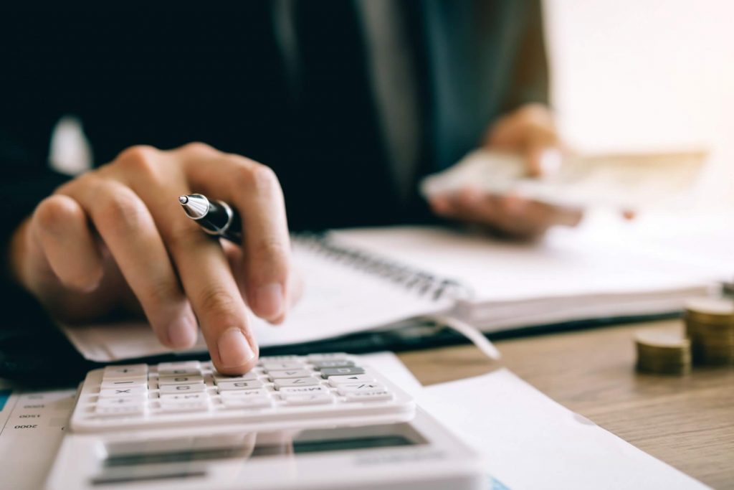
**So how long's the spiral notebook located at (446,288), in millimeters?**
317 mm

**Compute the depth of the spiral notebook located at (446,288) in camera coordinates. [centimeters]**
45.3 cm

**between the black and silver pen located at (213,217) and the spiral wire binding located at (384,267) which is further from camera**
the spiral wire binding

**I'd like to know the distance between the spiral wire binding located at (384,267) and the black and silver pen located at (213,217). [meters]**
0.154 m

